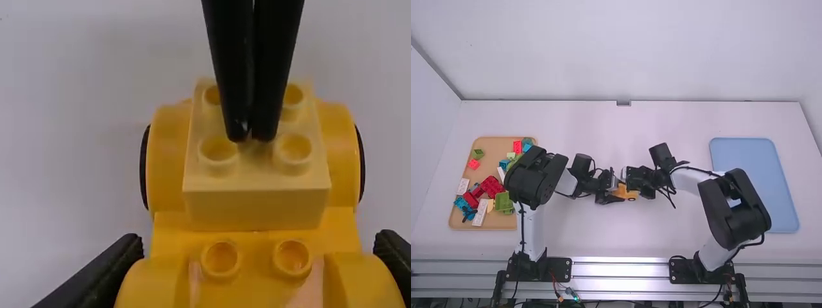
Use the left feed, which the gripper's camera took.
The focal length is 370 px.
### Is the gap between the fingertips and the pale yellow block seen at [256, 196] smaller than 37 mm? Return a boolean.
true

